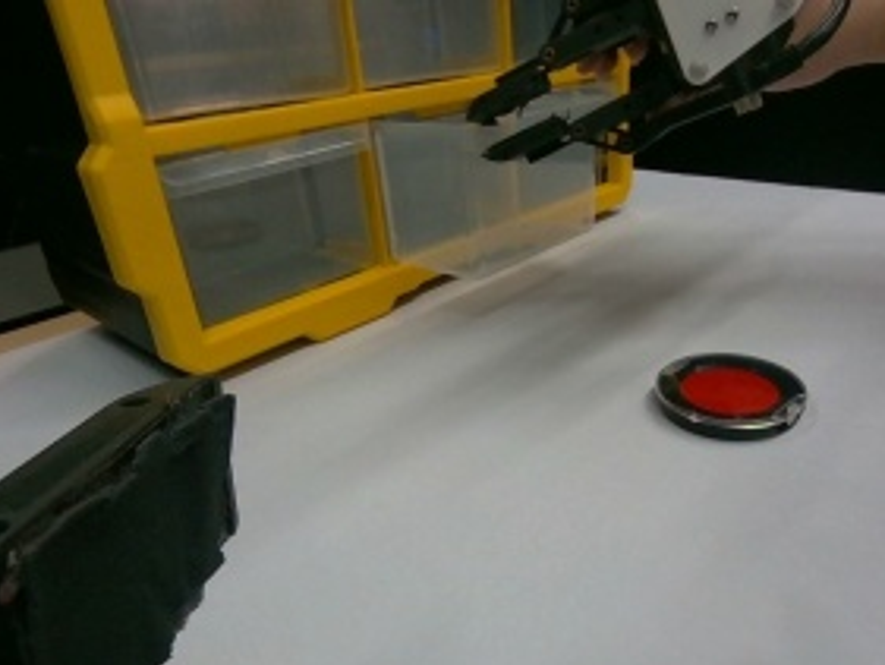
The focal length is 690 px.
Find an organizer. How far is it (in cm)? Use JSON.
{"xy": [278, 165], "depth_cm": 32.9}
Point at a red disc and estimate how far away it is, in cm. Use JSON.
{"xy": [729, 392], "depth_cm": 28.7}
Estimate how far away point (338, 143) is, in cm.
35.3
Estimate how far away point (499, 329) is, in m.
0.377
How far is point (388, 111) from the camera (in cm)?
37.5
